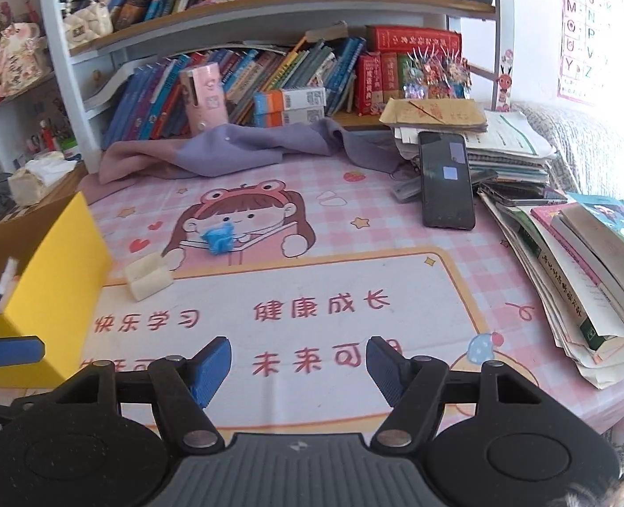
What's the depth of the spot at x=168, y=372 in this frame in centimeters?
8.2 centimeters
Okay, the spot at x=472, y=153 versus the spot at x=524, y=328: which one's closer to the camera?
the spot at x=524, y=328
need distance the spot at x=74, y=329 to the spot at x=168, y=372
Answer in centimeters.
30.4 centimeters
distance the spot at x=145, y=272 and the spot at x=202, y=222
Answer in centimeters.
14.6 centimeters
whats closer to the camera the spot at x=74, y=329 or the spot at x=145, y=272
the spot at x=74, y=329
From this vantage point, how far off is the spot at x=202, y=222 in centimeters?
47.3 centimeters
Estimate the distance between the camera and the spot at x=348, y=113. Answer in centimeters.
70.6 centimeters
